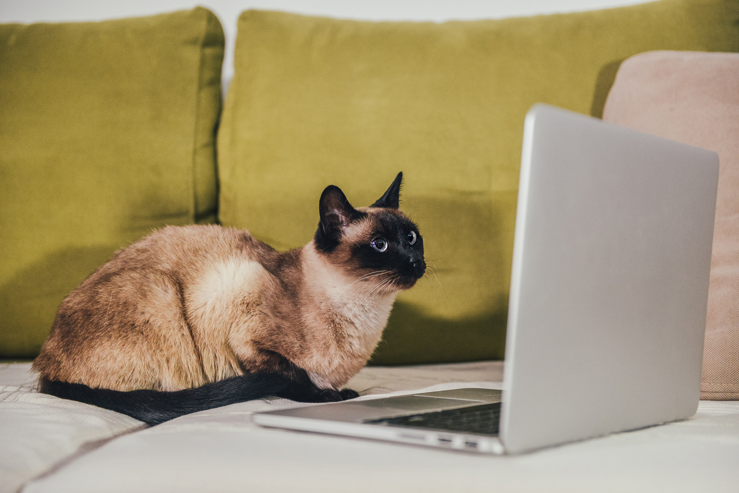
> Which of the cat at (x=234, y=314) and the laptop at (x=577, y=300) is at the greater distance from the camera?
That would be the cat.
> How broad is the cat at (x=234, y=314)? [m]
Looks like 0.181 m.
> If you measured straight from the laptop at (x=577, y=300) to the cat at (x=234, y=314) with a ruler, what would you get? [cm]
approx 36.3 cm
